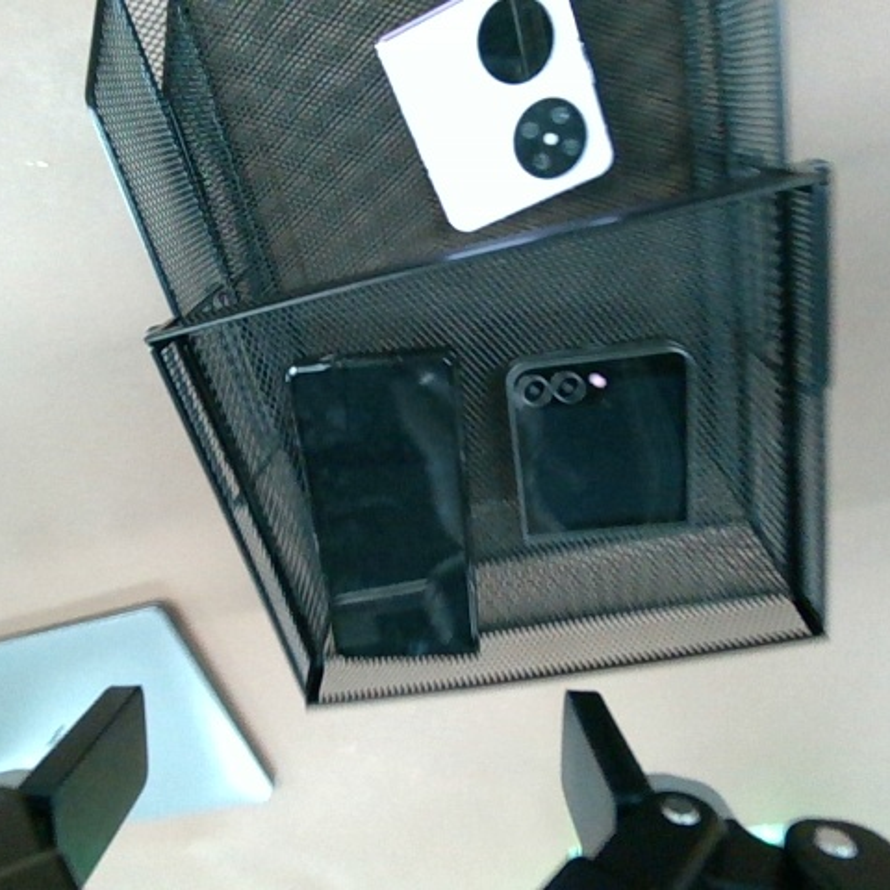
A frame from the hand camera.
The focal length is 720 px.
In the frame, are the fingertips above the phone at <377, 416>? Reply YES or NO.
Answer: NO
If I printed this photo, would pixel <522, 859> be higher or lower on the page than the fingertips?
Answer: lower
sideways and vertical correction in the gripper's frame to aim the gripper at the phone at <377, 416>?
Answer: left 0.1 centimetres, up 5.6 centimetres
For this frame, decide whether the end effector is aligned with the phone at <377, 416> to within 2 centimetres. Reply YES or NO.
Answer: NO
